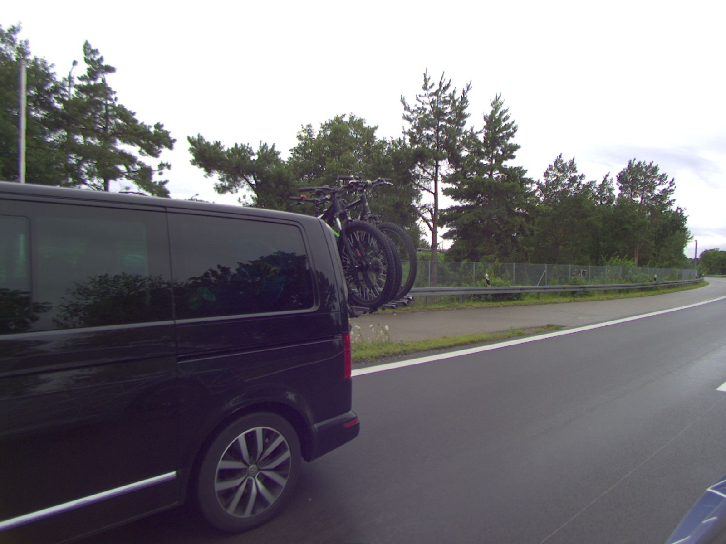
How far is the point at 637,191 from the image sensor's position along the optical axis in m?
45.3

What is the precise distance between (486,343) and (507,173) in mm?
22155

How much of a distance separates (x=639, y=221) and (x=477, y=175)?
20807 millimetres

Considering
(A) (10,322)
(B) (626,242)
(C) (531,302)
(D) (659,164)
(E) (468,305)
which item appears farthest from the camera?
(D) (659,164)

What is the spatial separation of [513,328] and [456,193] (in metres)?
16.5

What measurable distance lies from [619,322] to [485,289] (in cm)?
648

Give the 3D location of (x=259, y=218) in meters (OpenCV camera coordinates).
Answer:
(-0.63, -0.32, 2.75)

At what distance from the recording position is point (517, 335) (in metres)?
10.8

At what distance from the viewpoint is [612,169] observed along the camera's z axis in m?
42.3

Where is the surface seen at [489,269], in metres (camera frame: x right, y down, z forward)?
(6.09, -0.10, 21.62)

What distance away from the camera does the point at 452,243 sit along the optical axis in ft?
91.7

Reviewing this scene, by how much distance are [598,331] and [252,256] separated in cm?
1092

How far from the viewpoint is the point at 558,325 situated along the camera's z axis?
12.7 metres

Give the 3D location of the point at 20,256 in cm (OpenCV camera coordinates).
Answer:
(-154, -7, 202)

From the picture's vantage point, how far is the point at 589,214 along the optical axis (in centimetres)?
3384

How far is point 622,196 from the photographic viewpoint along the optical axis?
44050mm

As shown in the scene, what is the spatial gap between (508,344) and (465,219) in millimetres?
17465

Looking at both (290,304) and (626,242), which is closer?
(290,304)

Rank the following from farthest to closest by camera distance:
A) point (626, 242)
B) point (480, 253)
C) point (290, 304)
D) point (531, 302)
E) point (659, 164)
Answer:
point (659, 164) → point (626, 242) → point (480, 253) → point (531, 302) → point (290, 304)

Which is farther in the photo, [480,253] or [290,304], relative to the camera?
[480,253]

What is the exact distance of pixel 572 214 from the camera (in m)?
35.1

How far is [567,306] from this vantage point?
1864 cm

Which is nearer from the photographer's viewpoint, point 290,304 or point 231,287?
point 231,287
